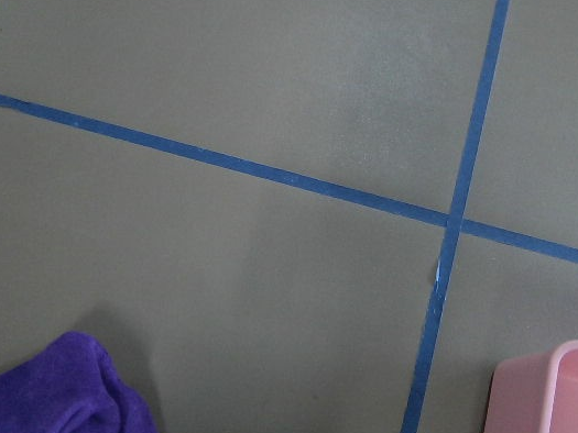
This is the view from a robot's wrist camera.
What depth would a depth sensor at the camera report for the surface at <95, 282>? -> 14.2in
how far the surface at <285, 82> from the surface at <95, 282> -> 7.9in
At what distance from the camera does the surface at <285, 82> appear? -> 15.4in
